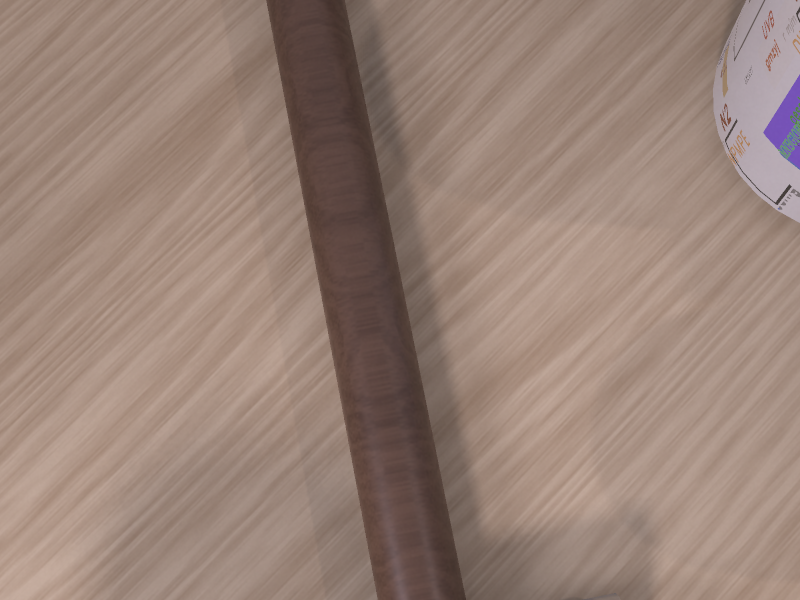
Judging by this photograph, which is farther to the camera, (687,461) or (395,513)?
(687,461)

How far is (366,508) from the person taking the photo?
1.271ft

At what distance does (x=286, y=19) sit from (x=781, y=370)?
0.189m

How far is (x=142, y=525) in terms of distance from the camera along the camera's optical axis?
16.03 inches

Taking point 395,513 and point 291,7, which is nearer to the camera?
point 395,513

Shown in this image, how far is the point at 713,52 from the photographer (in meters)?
0.441

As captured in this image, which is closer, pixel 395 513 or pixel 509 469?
pixel 395 513

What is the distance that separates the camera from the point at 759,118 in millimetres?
389

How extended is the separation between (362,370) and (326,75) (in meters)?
0.094

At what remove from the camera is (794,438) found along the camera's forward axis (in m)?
0.408

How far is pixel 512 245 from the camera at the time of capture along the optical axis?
426mm

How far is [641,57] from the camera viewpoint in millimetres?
441

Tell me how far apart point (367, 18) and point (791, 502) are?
0.206m

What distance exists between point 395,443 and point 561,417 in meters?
0.057

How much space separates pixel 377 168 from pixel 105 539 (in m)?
0.141

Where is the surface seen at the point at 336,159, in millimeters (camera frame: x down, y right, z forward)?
(-43, -19, 408)

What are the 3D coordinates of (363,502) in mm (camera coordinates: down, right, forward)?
(59, -11, 388)

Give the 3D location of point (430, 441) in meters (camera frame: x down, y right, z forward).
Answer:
(0.041, 0.009, 0.393)

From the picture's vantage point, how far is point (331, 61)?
41.7 centimetres

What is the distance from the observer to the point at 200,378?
0.418 m

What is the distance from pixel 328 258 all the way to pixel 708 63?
0.144 metres
